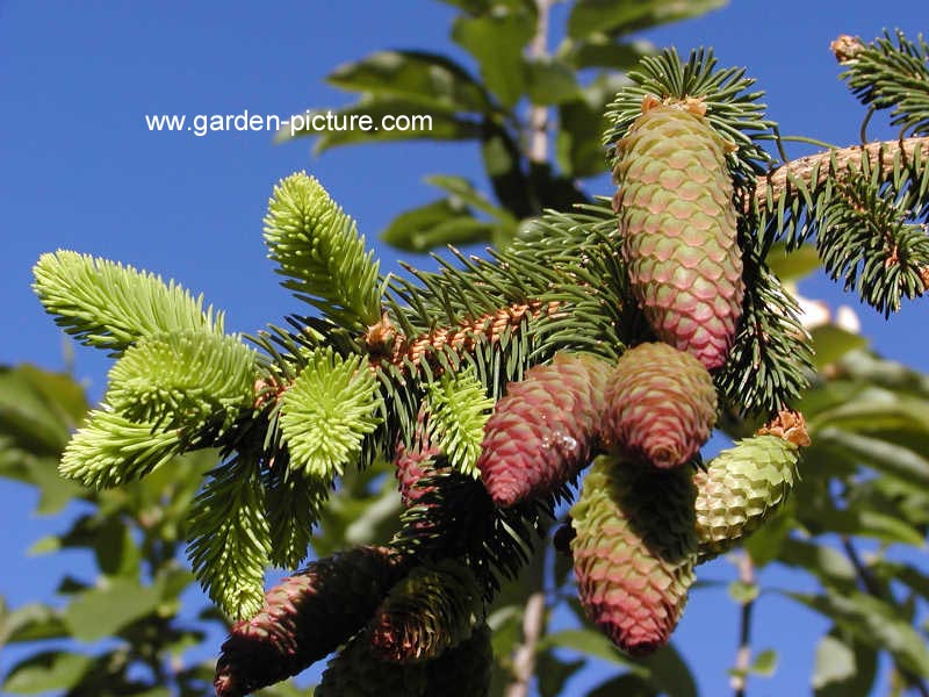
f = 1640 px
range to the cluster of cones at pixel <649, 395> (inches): 17.8
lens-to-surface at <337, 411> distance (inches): 19.0
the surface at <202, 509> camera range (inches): 20.0
